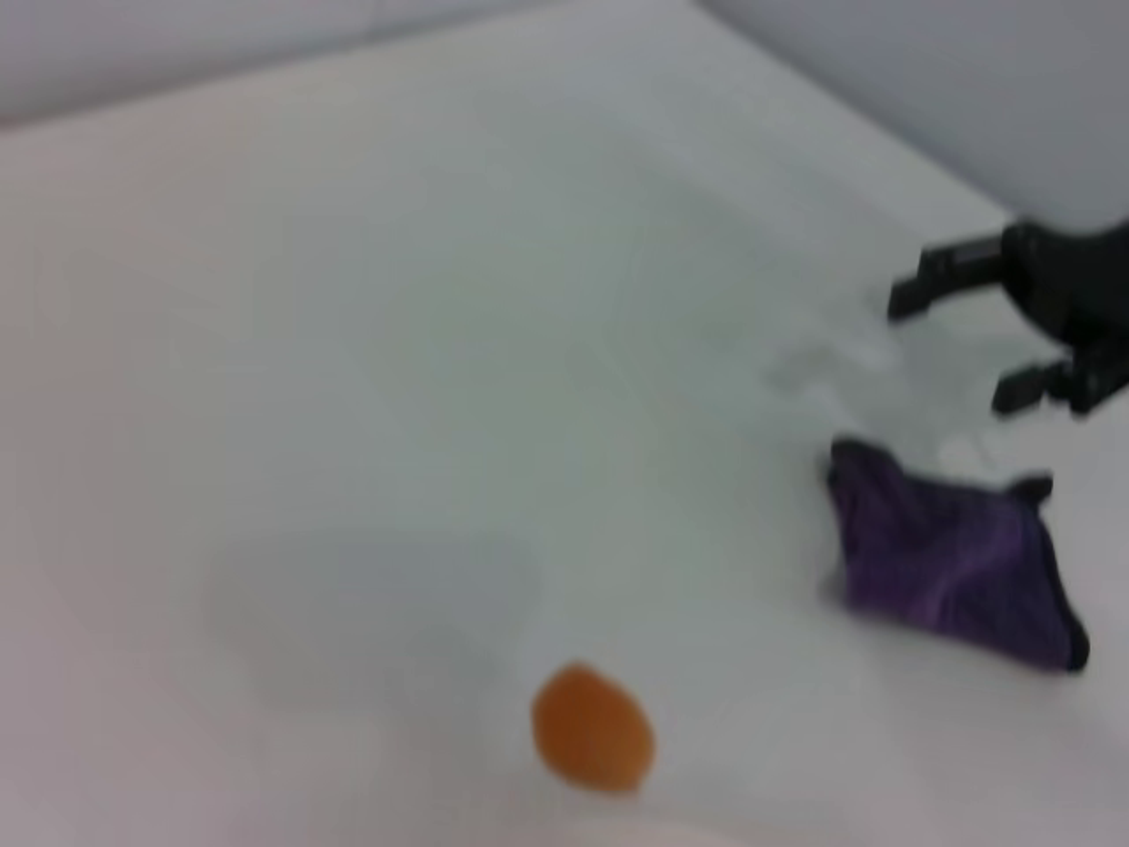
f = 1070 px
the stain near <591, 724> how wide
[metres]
0.041 m

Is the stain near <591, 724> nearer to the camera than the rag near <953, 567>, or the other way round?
the stain

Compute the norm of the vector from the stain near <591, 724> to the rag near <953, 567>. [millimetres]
183 mm

